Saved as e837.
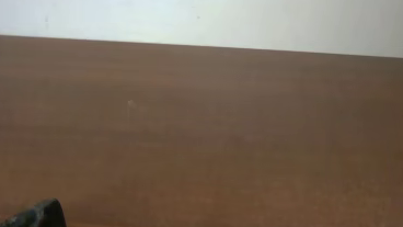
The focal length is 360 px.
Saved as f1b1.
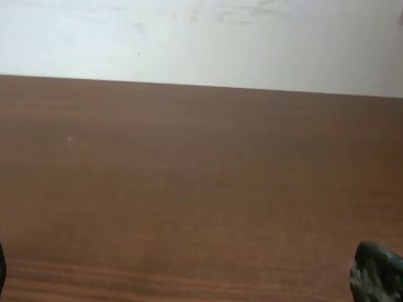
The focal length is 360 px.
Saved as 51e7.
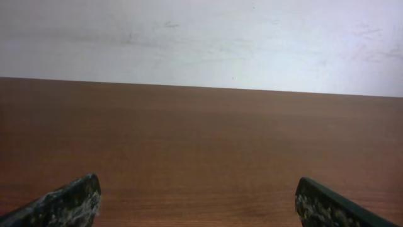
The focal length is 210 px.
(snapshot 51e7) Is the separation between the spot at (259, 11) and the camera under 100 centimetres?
yes
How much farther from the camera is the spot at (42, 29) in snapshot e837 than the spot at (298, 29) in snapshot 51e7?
9.2 centimetres
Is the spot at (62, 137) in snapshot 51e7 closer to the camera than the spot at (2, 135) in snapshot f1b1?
yes
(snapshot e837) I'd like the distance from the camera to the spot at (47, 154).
38.8 centimetres
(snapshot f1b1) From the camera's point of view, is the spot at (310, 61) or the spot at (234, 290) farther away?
the spot at (310, 61)
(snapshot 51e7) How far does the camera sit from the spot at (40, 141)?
36.2 centimetres
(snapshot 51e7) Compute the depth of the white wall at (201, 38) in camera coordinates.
55.8 centimetres
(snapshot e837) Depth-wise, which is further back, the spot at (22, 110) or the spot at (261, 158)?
the spot at (22, 110)
